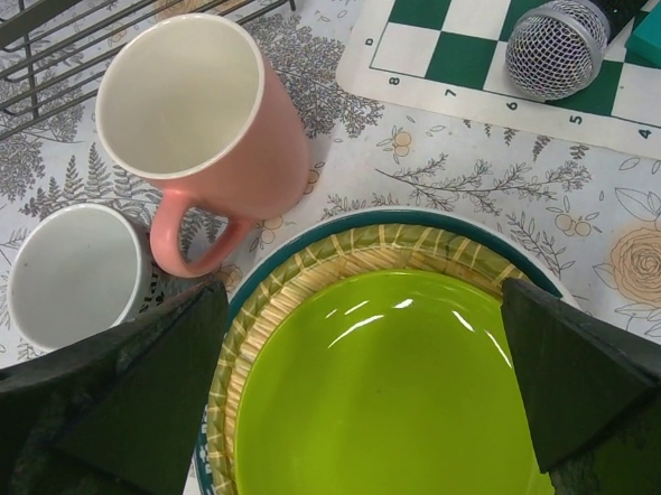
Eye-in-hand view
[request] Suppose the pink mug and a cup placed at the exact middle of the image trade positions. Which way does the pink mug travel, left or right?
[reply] right
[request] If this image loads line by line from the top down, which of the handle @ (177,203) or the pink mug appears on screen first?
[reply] the pink mug
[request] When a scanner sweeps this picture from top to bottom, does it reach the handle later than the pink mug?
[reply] yes
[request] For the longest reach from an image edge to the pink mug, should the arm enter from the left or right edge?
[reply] right
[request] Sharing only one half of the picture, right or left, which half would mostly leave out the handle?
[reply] right
